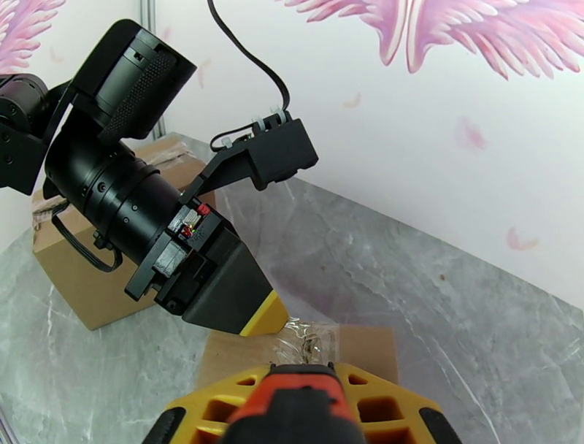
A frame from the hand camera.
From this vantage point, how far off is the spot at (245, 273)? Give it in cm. ~17.2 cm
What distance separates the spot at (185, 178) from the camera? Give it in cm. ~32.1 cm
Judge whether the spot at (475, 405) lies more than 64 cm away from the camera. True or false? false
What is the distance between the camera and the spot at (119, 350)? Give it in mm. ~316 mm
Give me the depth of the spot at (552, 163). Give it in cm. ~33.1 cm
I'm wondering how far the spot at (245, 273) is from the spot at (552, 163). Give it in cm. ~45.9 cm
